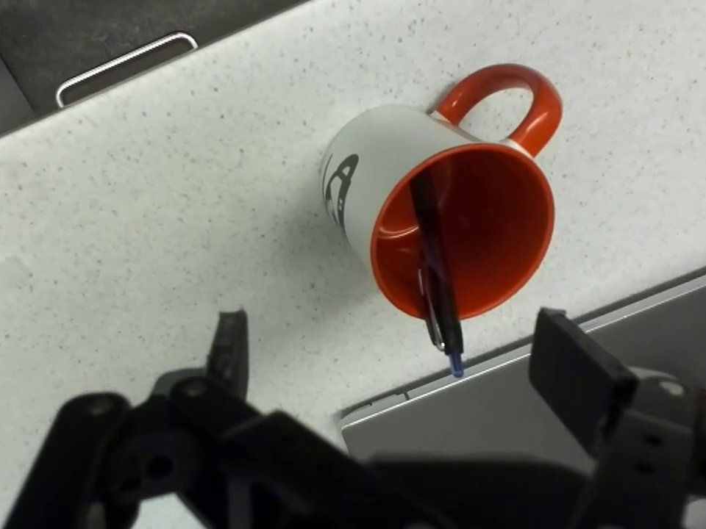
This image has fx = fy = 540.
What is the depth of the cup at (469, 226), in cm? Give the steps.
True span ≈ 9.7 cm
Edges: (428, 114), (498, 304)
Apparent span = √((498 - 428)² + (304 - 114)²) = 202 px
Depth = focal length · true span / apparent span = 540 · 9.7 / 202 = 25.9 cm
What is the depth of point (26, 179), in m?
0.290
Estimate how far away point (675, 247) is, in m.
0.377
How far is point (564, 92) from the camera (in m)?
0.317
